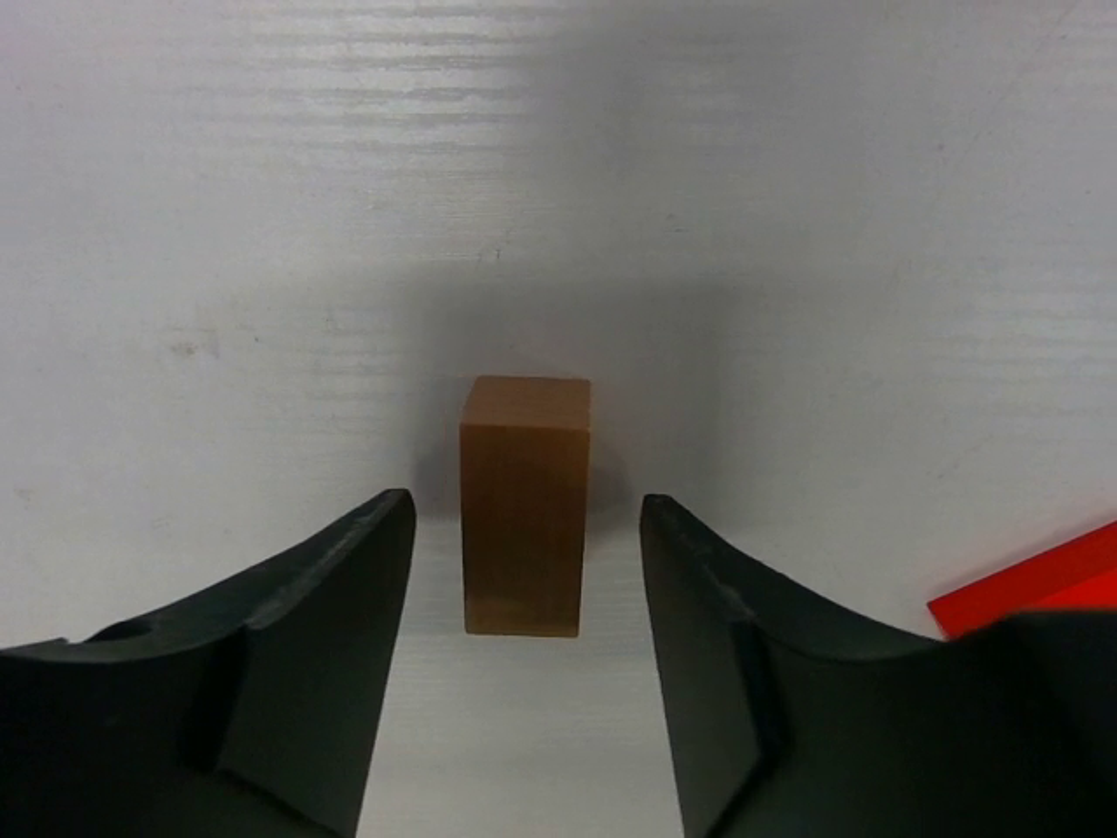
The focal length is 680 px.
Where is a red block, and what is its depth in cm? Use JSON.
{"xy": [1072, 575], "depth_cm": 15.2}
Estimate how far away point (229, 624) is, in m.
0.077
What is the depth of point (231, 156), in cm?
12.8
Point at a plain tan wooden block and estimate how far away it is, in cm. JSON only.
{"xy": [526, 426], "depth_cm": 12.3}
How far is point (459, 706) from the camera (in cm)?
18.6
